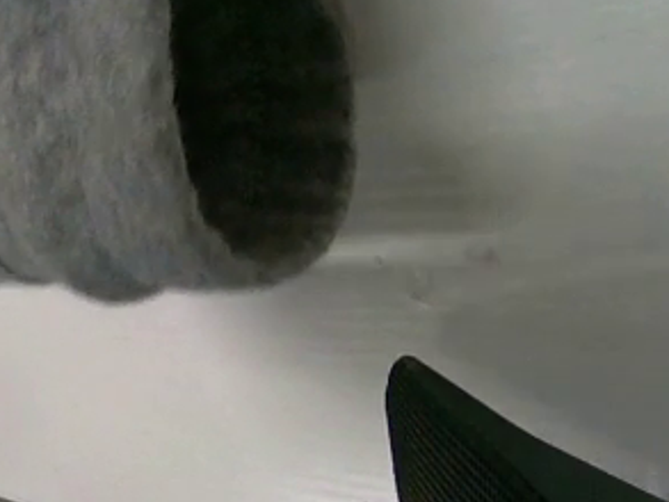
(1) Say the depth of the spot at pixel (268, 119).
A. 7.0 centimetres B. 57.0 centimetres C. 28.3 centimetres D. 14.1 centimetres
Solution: D
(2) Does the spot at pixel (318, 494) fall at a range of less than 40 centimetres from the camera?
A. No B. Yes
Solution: B
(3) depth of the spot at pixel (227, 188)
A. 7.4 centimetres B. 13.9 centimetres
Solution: B
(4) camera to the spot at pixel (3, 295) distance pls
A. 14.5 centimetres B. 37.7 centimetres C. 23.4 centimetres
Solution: C
